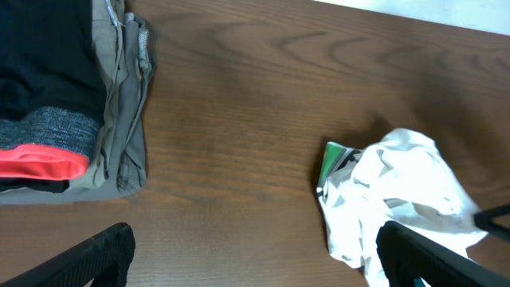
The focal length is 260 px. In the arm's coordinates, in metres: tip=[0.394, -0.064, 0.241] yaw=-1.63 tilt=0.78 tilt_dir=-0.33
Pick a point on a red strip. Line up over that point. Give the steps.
Red strip: at (34, 162)
Going straight down, the gripper lands at: (204, 224)
Error right in the picture ≈ -0.162 m
Error up in the picture ≈ 0.053 m
Picture right, in the arm's axes = (cos(yaw), sin(yaw)) = (cos(-1.63), sin(-1.63)) = (-0.059, -0.998)
Picture up, in the arm's axes = (-sin(yaw), cos(yaw)) = (0.998, -0.059)
Move = error right × picture right + error up × picture up = -0.162 × (-0.059, -0.998) + 0.053 × (0.998, -0.059) = (0.062, 0.159) m
Goal = tip + move = (0.394, -0.064) + (0.062, 0.159) = (0.456, 0.095) m
Length of the move = √(0.062² + 0.159²) = 0.171 m
Lined up before moving (within 0.02 m)? 0.171 ≥ 0.02, so no
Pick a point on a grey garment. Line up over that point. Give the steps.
Grey garment: at (126, 170)
Going straight down, the gripper lands at: (204, 224)
Error right in the picture ≈ -0.097 m
Error up in the picture ≈ 0.061 m
Picture right, in the arm's axes = (cos(yaw), sin(yaw)) = (cos(-1.63), sin(-1.63)) = (-0.059, -0.998)
Picture up, in the arm's axes = (-sin(yaw), cos(yaw)) = (0.998, -0.059)
Move = error right × picture right + error up × picture up = -0.097 × (-0.059, -0.998) + 0.061 × (0.998, -0.059) = (0.067, 0.093) m
Goal = tip + move = (0.394, -0.064) + (0.067, 0.093) = (0.461, 0.029) m
Length of the move = √(0.067² + 0.093²) = 0.115 m
Lined up before moving (within 0.02 m)? 0.115 ≥ 0.02, so no
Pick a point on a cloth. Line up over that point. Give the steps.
Cloth: at (388, 182)
Going straight down, the gripper lands at: (204, 224)
Error right in the picture ≈ 0.226 m
Error up in the picture ≈ 0.055 m
Picture right, in the arm's axes = (cos(yaw), sin(yaw)) = (cos(-1.63), sin(-1.63)) = (-0.059, -0.998)
Picture up, in the arm's axes = (-sin(yaw), cos(yaw)) = (0.998, -0.059)
Move = error right × picture right + error up × picture up = 0.226 × (-0.059, -0.998) + 0.055 × (0.998, -0.059) = (0.042, -0.229) m
Goal = tip + move = (0.394, -0.064) + (0.042, -0.229) = (0.436, -0.293) m
Length of the move = √(0.042² + (-0.229)²) = 0.233 m
Lined up before moving (within 0.02 m)? 0.233 ≥ 0.02, so no
